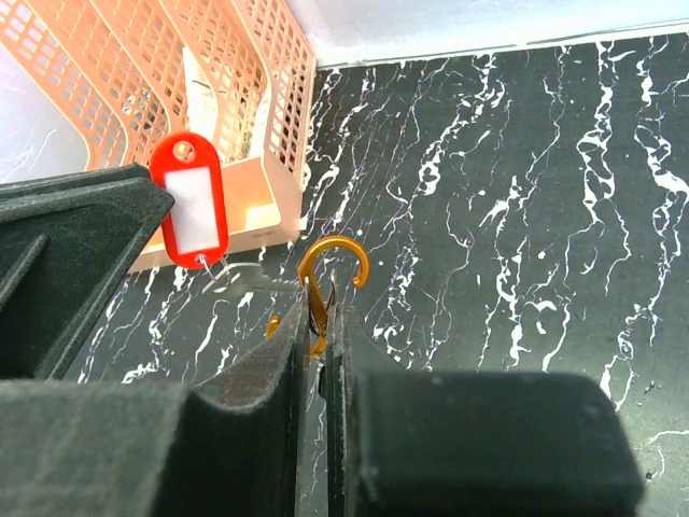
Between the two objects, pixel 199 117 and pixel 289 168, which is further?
pixel 199 117

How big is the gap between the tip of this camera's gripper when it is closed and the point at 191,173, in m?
0.063

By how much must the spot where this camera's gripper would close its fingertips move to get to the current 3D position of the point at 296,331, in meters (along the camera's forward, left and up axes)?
(-0.039, 0.005, -0.001)

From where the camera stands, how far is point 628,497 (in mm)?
29

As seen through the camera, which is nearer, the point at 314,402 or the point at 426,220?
the point at 314,402

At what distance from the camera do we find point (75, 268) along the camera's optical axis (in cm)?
12.6

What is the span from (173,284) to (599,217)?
500 millimetres

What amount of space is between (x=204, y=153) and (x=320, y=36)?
1.813 feet

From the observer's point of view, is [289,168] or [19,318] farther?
[289,168]

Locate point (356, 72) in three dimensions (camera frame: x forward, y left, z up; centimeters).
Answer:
(58.9, -1.6, 26.5)

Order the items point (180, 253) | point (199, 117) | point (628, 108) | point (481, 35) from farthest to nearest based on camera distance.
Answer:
point (199, 117)
point (481, 35)
point (628, 108)
point (180, 253)

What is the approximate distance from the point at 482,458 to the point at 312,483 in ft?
1.312

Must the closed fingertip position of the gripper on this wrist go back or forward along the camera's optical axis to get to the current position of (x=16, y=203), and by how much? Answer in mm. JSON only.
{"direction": "back", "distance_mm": 35}

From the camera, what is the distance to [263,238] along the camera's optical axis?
1.659ft

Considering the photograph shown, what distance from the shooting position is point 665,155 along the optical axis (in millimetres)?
371

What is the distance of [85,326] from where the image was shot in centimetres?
12.8

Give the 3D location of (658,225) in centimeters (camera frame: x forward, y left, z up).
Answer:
(35.0, -26.2, 3.1)

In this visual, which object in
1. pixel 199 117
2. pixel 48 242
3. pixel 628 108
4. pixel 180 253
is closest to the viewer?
pixel 48 242

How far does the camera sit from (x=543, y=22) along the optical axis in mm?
475

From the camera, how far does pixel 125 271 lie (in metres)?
0.134

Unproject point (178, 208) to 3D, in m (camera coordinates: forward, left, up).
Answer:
(0.139, 0.055, 0.018)

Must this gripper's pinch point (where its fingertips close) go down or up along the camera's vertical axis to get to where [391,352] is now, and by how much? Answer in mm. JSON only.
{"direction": "down", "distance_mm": 69}

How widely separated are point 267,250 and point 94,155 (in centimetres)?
32.4

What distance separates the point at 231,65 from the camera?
1.901ft

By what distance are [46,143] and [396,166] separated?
0.561 m

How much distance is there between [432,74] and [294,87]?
0.594ft

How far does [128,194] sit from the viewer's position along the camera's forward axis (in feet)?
0.418
